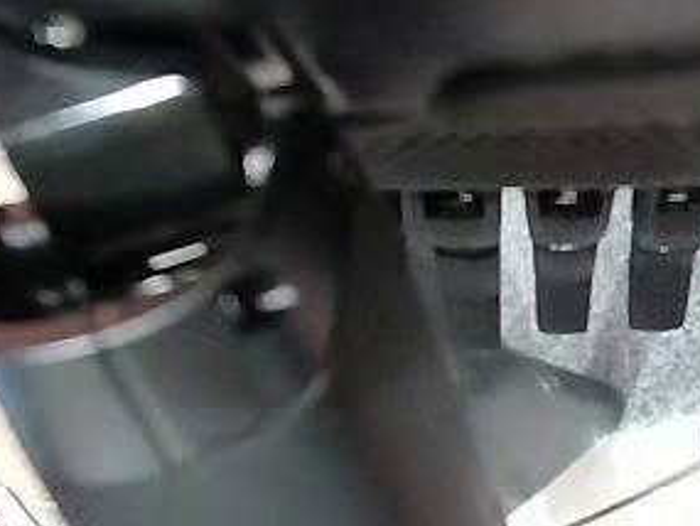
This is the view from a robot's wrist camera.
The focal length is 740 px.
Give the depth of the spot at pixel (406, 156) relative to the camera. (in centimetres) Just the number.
6.5
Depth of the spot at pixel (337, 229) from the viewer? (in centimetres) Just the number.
5.4
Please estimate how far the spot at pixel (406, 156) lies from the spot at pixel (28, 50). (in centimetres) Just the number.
2.7
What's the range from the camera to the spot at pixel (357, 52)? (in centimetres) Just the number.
5.3
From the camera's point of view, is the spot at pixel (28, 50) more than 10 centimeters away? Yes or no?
No
